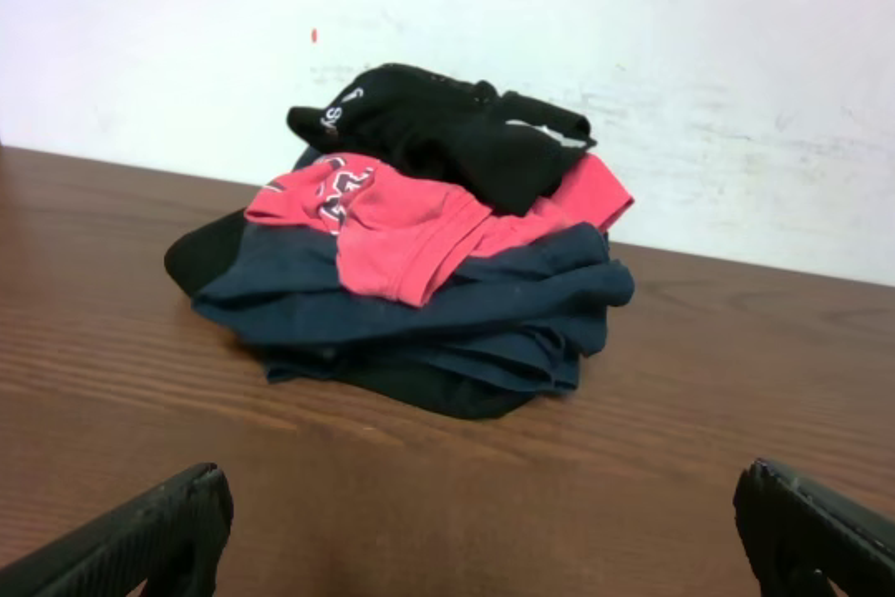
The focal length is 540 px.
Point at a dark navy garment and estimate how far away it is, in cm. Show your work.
Location: (509, 322)
Edge pixels: (196, 308), (605, 308)
Size in the image = 605 − 196 = 409 px
Real size ≈ 24.7 cm
Depth = focal length × real size ÷ size in the image = 540 × 24.7 ÷ 409 = 32.6 cm
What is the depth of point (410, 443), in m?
0.32
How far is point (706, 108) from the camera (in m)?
0.55
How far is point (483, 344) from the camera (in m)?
0.32
